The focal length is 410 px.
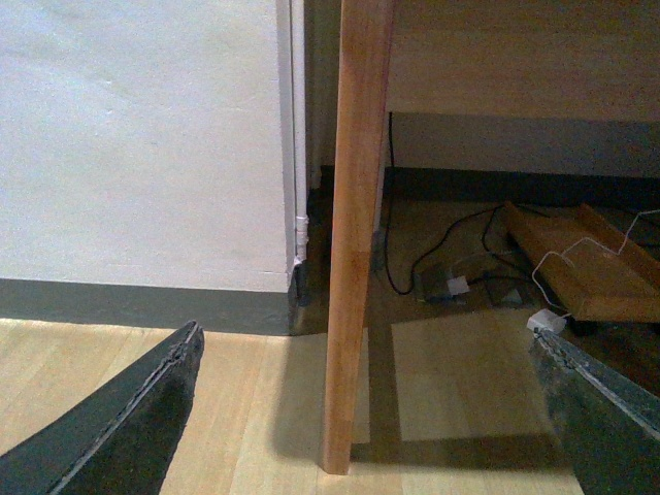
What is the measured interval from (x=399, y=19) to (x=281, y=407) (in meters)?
0.618

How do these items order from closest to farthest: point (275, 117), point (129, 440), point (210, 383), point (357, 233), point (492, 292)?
point (129, 440)
point (357, 233)
point (275, 117)
point (210, 383)
point (492, 292)

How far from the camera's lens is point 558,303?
95.8 centimetres

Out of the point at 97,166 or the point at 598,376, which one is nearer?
the point at 598,376

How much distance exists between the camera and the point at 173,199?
2.324ft

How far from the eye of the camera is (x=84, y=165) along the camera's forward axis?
2.227ft

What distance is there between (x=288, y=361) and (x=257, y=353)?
68mm

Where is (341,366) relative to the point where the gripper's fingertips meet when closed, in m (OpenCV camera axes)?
(0.006, 0.113, 0.388)

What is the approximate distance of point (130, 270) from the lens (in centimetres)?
79.0

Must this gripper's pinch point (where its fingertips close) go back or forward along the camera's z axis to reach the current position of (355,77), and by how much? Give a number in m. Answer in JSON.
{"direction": "forward", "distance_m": 0.208}

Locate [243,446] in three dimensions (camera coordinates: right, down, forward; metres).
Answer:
(-0.136, 0.306, 0.650)

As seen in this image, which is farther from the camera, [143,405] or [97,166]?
[97,166]

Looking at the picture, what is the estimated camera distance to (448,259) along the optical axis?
1.112 meters

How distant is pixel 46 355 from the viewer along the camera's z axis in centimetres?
80.1

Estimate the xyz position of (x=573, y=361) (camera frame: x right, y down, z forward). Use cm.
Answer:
(5.1, 2.3, 8.6)

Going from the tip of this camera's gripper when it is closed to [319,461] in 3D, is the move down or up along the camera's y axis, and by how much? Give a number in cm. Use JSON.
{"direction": "down", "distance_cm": 29.8}

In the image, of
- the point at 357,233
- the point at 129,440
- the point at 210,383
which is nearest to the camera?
the point at 129,440

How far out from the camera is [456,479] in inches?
23.71

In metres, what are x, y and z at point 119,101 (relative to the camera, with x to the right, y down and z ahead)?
(-0.321, -0.232, 0.624)

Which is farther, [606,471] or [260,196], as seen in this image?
[260,196]

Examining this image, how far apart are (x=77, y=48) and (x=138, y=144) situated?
0.150 meters

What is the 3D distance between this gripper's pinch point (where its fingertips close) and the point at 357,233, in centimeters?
29.5

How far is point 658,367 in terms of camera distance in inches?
33.04

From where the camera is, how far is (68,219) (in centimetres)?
73.3

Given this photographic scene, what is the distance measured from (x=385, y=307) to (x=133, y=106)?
638mm

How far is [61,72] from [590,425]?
0.753 meters

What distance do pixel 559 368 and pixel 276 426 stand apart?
66.2 centimetres
